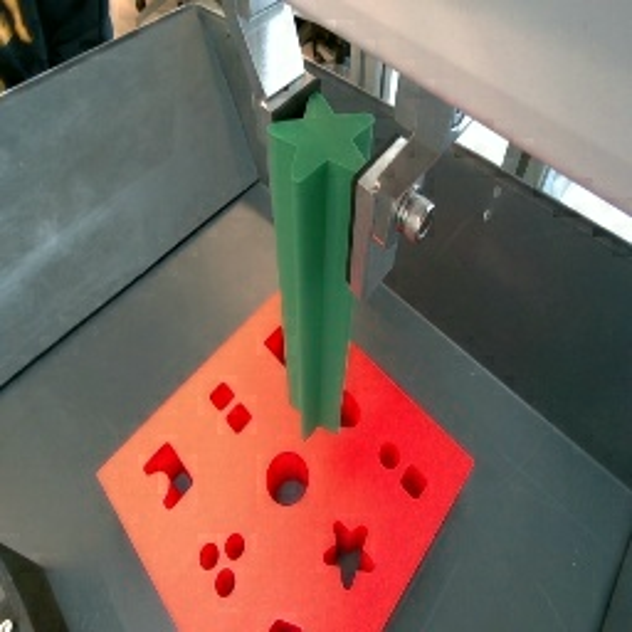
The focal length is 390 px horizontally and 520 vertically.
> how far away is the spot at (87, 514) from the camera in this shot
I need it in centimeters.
36.2 cm
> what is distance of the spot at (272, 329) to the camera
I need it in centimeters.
39.5 cm
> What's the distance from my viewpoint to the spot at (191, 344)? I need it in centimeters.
45.3 cm
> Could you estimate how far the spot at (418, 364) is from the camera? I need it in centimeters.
43.1 cm
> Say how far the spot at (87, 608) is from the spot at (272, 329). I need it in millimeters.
243 mm
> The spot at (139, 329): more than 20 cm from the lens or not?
yes
